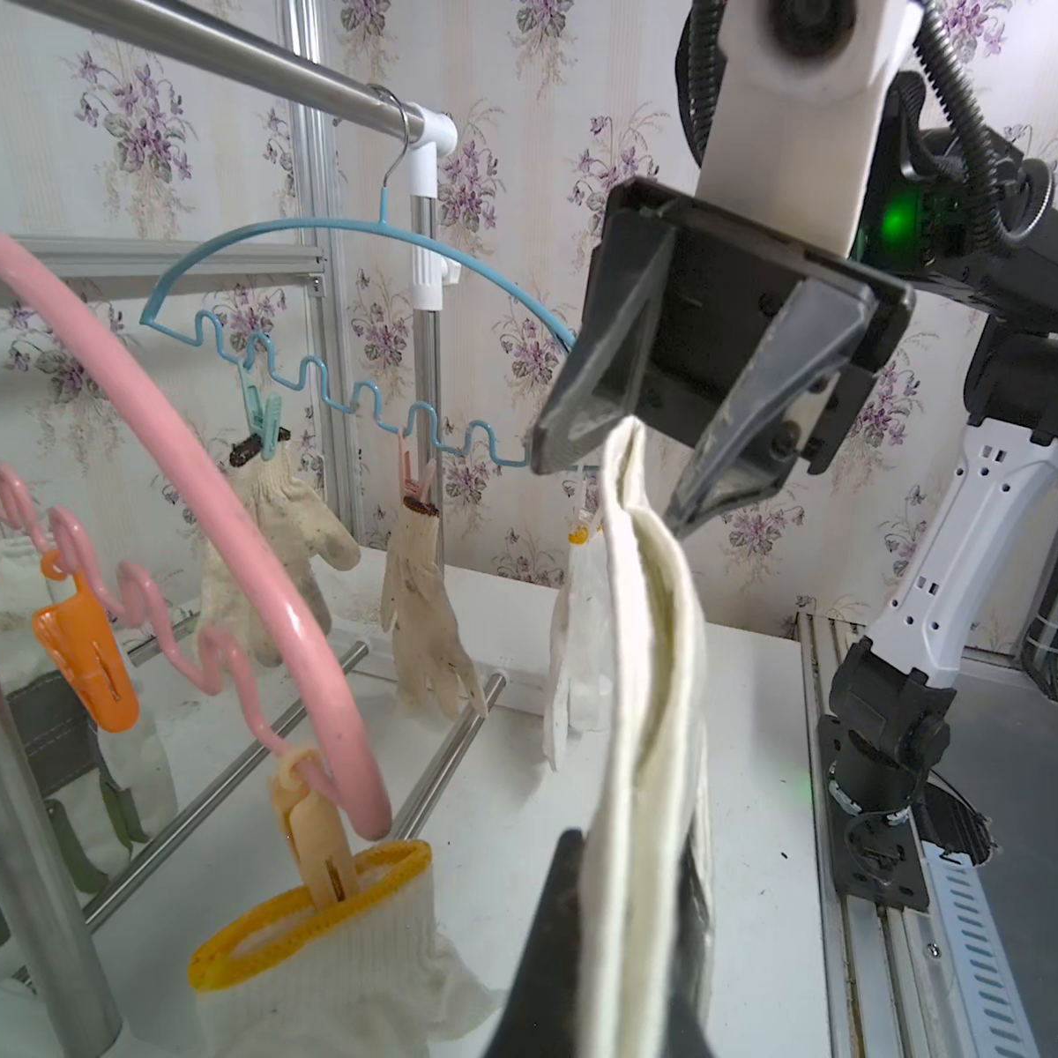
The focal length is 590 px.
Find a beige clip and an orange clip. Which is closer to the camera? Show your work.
Beige clip: at (307, 817), depth ≈ 18.6 cm
Orange clip: at (72, 626), depth ≈ 24.0 cm
Depths: 18.6 < 24.0
Closer to the camera: beige clip
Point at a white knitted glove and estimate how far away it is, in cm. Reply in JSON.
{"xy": [430, 659], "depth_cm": 55.7}
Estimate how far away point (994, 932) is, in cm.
45.1
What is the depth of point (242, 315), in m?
0.76
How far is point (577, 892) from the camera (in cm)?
7.7
